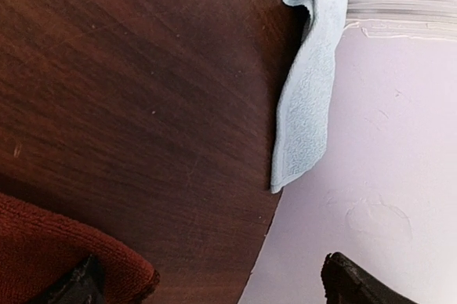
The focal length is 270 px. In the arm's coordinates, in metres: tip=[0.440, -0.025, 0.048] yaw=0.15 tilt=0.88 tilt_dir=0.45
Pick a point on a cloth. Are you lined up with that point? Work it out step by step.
Cloth: at (15, 247)
Where the gripper would land if it went straight down: (153, 238)
Offset right in the picture ~ -0.060 m
Offset up in the picture ~ 0.023 m, ignoring height (the point only appears below the landing spot because of the viewpoint)
Picture right, in the arm's axes = (cos(yaw), sin(yaw)) = (cos(0.15), sin(0.15)) = (0.989, 0.149)
Picture up, in the arm's axes = (-sin(yaw), cos(yaw)) = (-0.149, 0.989)
Move = offset right * picture right + offset up * picture up = -0.060 * (0.989, 0.149) + 0.023 * (-0.149, 0.989) = (-0.063, 0.014) m
New position = tip + move = (0.440, -0.025) + (-0.063, 0.014) = (0.377, -0.011) m
Distance to move = sqrt((-0.063)**2 + 0.014**2) = 0.065 m
Lined up (within 0.02 m)? 0.065 >= 0.02, so no
